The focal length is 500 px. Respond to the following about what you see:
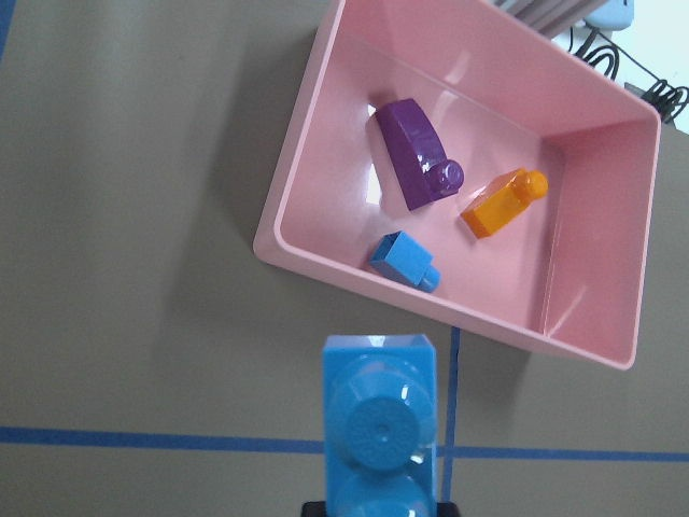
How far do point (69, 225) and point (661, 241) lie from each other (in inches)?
24.81

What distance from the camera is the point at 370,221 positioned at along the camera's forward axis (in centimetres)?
44.3

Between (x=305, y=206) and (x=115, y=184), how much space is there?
0.474ft

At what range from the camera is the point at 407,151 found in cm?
43.2

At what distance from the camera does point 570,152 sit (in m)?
0.545

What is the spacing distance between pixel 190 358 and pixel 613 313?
0.359 meters

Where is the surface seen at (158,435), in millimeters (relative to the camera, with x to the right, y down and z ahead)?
(-132, 123, 354)

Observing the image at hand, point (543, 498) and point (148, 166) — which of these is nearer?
point (148, 166)

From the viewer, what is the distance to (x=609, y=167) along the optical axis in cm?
49.6

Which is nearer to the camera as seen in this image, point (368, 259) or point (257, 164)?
point (257, 164)

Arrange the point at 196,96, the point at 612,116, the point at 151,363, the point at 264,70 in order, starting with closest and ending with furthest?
the point at 151,363, the point at 196,96, the point at 264,70, the point at 612,116

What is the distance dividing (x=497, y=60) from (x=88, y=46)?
1.096ft

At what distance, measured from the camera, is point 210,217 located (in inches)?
15.23

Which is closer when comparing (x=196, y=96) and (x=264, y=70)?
(x=196, y=96)

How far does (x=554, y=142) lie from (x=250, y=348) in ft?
1.274

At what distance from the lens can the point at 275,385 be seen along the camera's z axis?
0.392 m

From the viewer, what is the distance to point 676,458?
572mm

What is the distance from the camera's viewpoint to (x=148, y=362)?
357mm

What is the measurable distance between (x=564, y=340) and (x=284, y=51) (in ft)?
1.210

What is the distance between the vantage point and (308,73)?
0.385 metres

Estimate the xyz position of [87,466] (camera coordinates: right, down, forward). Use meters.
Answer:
(-0.172, 0.138, 0.334)

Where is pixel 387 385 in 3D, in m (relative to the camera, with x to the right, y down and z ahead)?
(0.011, 0.033, 0.135)

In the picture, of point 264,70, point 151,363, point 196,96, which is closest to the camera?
point 151,363
